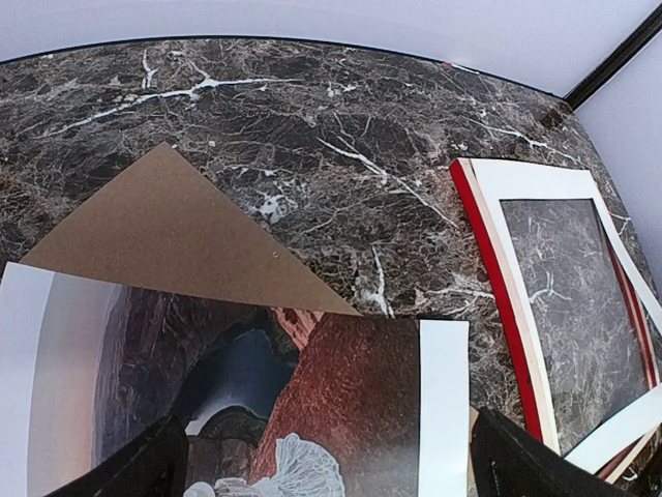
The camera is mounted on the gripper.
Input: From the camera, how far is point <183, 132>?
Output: Close to 0.302 meters.
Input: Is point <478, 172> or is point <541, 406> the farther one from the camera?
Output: Point <478, 172> lies farther out.
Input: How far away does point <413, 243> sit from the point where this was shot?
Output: 0.327 meters.
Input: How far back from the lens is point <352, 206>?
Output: 0.322 meters, roughly.
